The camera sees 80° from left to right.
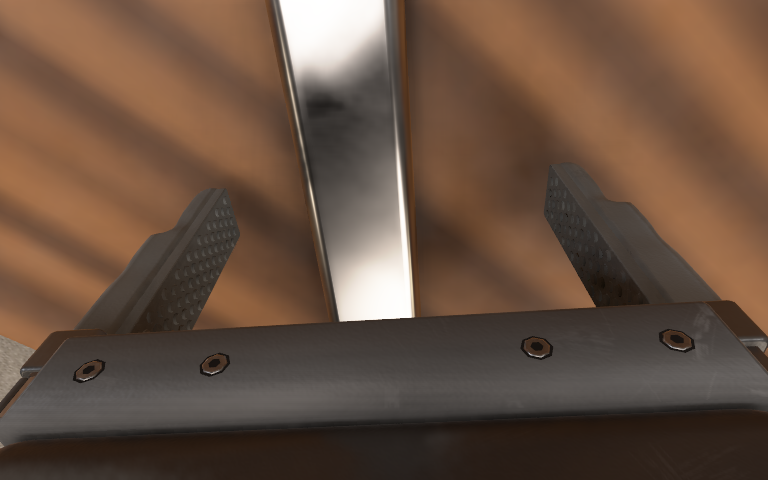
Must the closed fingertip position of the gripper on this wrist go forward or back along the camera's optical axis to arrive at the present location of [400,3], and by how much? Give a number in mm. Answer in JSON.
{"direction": "back", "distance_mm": 34}

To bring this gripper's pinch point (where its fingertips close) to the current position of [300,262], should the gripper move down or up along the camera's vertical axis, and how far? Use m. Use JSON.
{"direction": "down", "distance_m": 0.024}

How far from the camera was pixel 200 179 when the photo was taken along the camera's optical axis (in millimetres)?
177

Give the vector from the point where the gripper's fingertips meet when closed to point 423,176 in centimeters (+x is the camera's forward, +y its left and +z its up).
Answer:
(1.1, -1.4, 1.0)

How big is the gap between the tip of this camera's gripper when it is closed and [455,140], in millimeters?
33

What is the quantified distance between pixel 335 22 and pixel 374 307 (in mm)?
106

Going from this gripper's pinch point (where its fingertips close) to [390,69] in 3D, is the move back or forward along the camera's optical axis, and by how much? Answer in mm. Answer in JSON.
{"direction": "back", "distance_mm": 27}

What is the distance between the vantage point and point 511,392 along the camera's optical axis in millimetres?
64

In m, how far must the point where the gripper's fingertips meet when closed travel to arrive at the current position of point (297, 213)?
0.042

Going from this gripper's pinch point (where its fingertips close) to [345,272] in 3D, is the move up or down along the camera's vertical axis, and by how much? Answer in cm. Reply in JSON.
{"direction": "down", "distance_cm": 2.7}

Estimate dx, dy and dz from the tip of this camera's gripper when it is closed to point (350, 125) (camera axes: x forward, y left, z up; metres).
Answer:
(-0.018, 0.012, 0.022)

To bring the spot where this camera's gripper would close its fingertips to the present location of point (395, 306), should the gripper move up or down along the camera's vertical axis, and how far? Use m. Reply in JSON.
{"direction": "down", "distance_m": 0.041}

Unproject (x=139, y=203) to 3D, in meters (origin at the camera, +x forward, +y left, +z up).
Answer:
(0.183, 0.098, 0.015)

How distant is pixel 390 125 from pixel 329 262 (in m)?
0.059

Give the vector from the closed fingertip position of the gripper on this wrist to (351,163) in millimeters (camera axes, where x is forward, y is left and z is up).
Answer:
(-11, 12, 12)

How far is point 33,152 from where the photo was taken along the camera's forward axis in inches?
6.77

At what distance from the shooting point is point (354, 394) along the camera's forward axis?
6.6cm

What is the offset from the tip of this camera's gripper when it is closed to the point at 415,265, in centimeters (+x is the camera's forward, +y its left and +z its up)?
(1.5, -1.1, -2.4)

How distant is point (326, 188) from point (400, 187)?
25 millimetres

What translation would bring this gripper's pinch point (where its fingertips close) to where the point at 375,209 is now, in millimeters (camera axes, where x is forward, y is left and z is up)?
(-1, 4, -3)
